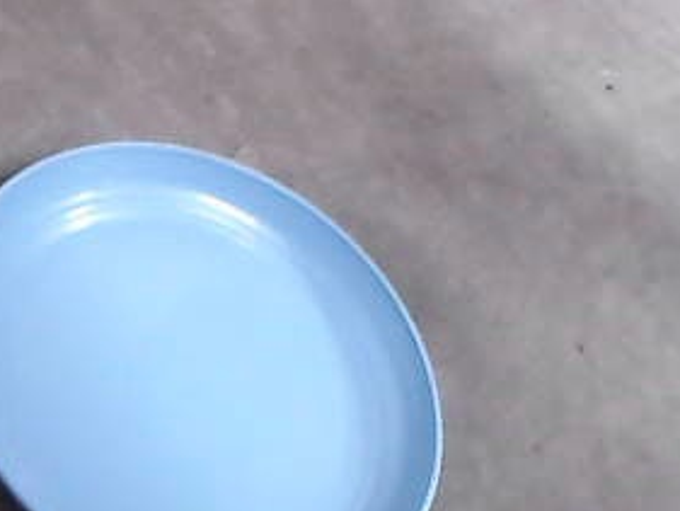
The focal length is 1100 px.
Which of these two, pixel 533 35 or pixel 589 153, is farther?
pixel 533 35

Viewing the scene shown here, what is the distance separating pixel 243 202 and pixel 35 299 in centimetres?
11.2

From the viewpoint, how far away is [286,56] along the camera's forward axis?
589 mm

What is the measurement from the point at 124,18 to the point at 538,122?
274 millimetres

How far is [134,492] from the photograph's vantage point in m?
0.380

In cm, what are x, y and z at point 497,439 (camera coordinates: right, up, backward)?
(7.1, -8.3, -49.8)

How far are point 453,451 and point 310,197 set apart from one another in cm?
13.9

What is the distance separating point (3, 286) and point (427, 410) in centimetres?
17.6

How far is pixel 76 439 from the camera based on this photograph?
1.247ft

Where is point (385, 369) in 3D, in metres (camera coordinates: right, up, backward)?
(0.020, -0.048, -0.469)

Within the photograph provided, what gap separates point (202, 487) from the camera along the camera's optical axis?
0.397 metres

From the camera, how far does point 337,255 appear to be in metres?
0.490

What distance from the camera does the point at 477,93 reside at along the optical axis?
668 mm

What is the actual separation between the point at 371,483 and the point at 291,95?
0.225m

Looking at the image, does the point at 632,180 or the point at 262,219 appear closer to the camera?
the point at 262,219

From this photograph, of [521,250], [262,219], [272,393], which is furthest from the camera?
[521,250]

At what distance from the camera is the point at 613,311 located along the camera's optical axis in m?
0.605

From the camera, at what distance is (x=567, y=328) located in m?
0.573

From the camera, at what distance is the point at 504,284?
0.569 metres

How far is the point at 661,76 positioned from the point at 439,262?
34.8 cm

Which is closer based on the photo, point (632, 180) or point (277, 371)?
point (277, 371)

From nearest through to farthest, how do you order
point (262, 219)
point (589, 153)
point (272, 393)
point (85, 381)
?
point (85, 381) → point (272, 393) → point (262, 219) → point (589, 153)

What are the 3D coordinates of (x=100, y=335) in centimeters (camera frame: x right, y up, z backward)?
(-9.1, -3.0, -41.4)
